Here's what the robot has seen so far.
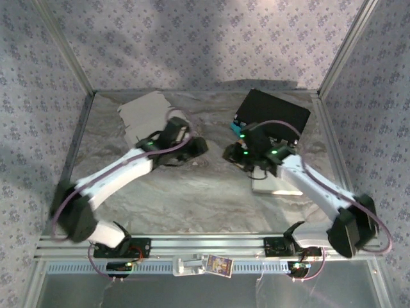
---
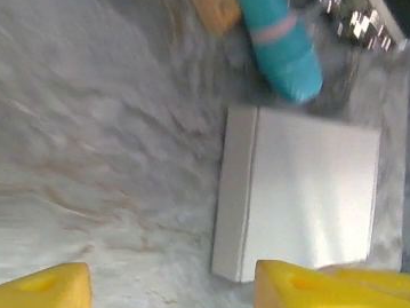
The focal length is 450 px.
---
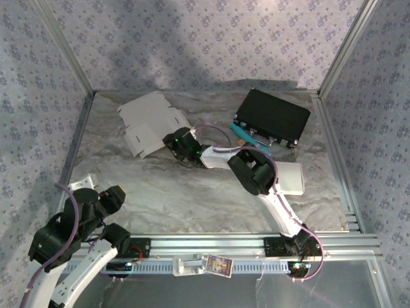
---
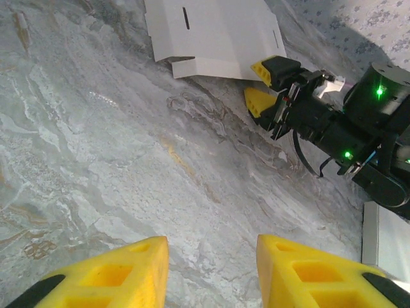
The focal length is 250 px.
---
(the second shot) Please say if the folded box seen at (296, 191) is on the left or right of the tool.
Right.
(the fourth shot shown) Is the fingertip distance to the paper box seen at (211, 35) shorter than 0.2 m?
No.
